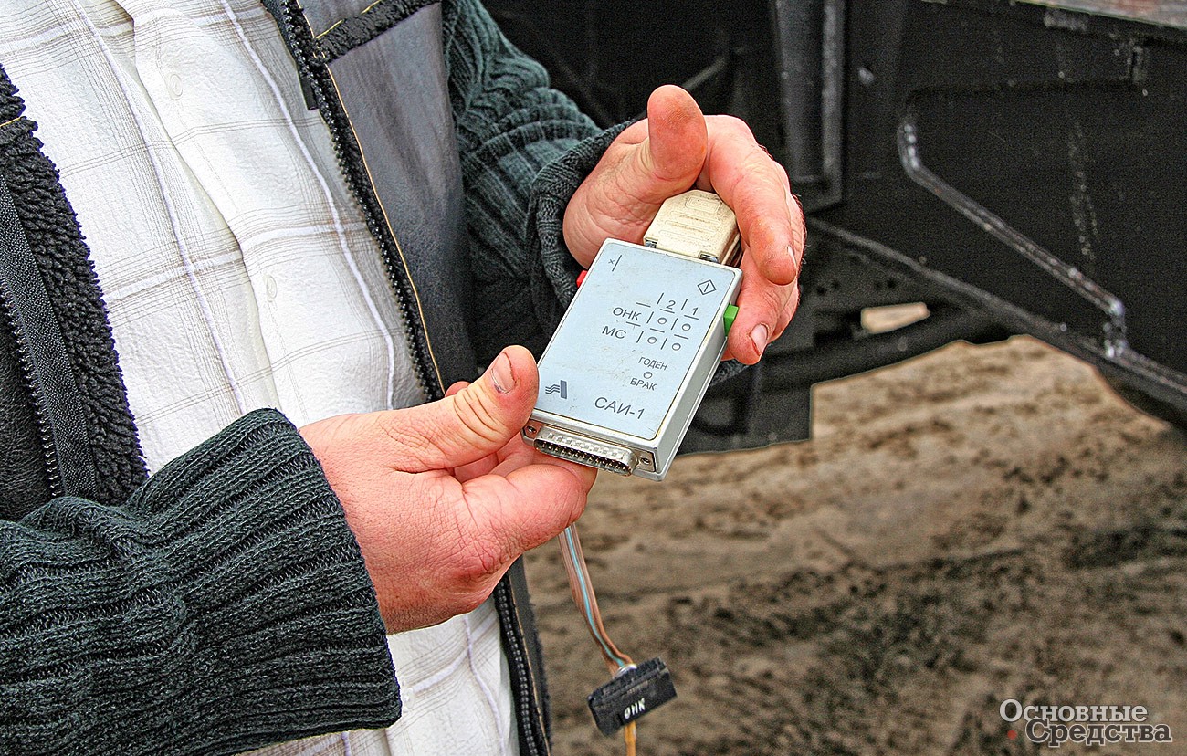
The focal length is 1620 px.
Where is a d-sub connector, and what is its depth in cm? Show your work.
Pixel: (585, 451)
Endpoints: (535, 436), (634, 464)
Size in pixels = √((634 − 535)² + (464 − 436)²) = 103 px
Actual size ≈ 3.7 cm
Distance = focal length × actual size / size in pixels = 1620 × 3.7 / 103 = 58.2 cm
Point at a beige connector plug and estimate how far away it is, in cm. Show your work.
Pixel: (696, 228)
Endpoints: (652, 221), (740, 237)
Size in pixels = √((740 − 652)² + (237 − 221)²) = 89 px
Actual size ≈ 3.6 cm
Distance = focal length × actual size / size in pixels = 1620 × 3.6 / 89 = 65.5 cm
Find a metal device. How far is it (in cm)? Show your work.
Pixel: (640, 342)
Endpoints: (578, 460), (716, 197)
Size in pixels = √((716 − 578)² + (460 − 197)²) = 297 px
Actual size ≈ 11.2 cm
Distance = focal length × actual size / size in pixels = 1620 × 11.2 / 297 = 61.1 cm
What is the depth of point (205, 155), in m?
0.620
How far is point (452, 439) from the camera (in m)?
0.570
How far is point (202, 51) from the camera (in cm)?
62.6
